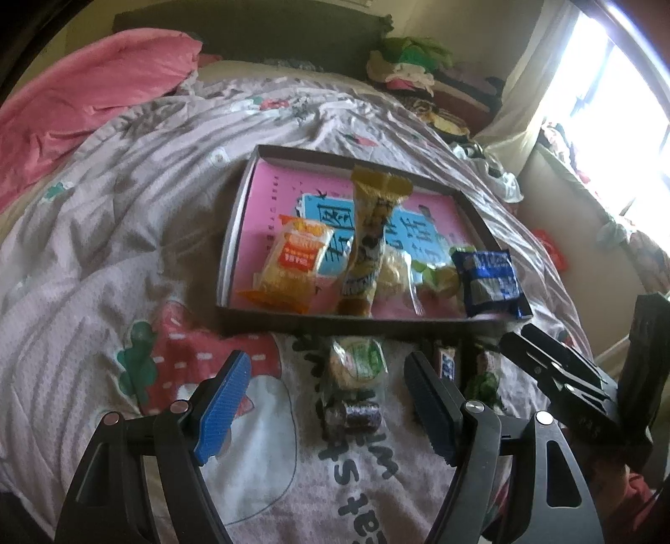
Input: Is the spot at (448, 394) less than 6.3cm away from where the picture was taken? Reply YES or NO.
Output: NO
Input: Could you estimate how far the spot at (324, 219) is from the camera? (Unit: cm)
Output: I'd estimate 25.5cm.
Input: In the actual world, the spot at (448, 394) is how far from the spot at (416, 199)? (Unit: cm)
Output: ~30.8cm
